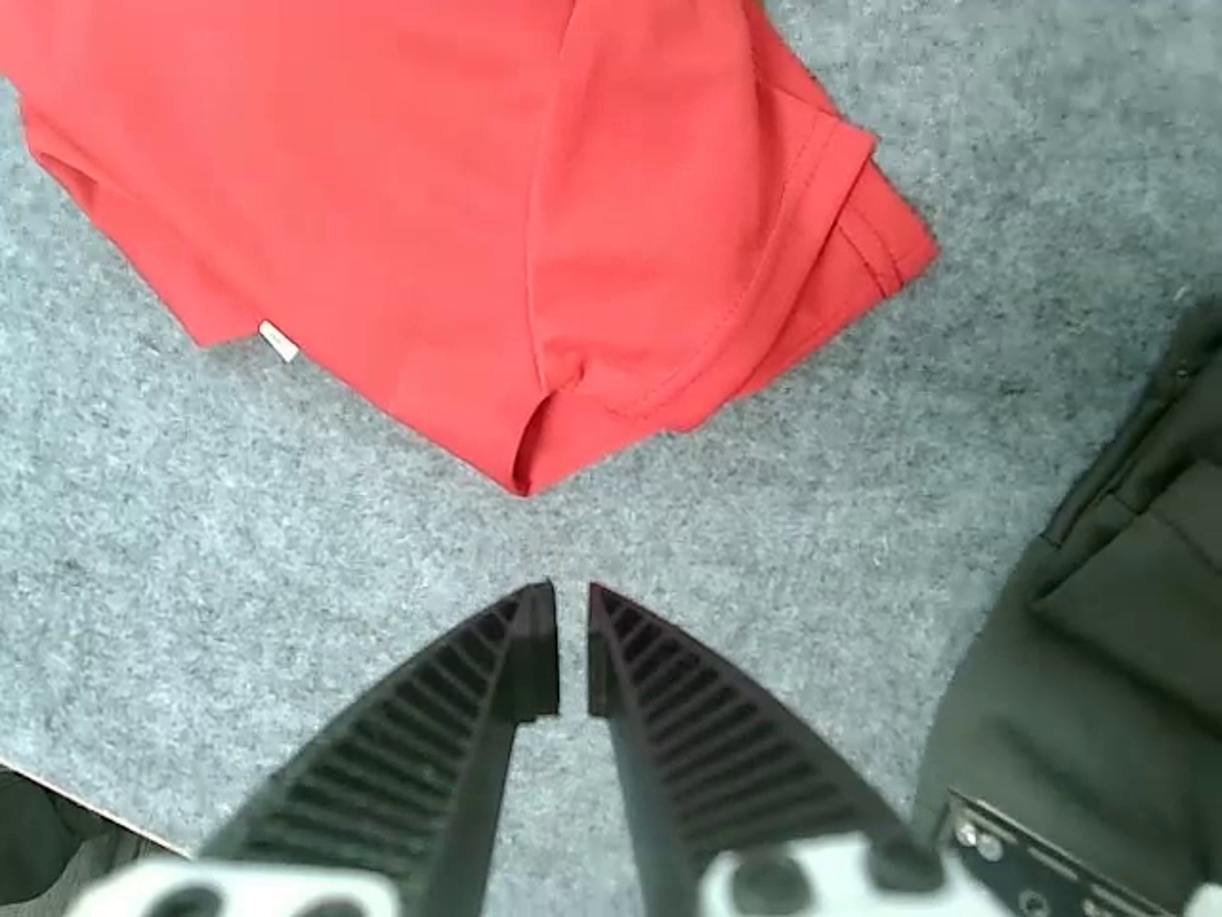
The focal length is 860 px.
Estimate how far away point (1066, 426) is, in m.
0.24
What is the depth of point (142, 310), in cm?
27.6
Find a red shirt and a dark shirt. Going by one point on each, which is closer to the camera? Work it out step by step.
Red shirt: pixel (499, 213), depth ≈ 21.6 cm
Dark shirt: pixel (1127, 652), depth ≈ 24.2 cm
Depths: 21.6 < 24.2
Closer to the camera: red shirt
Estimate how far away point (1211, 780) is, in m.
0.24
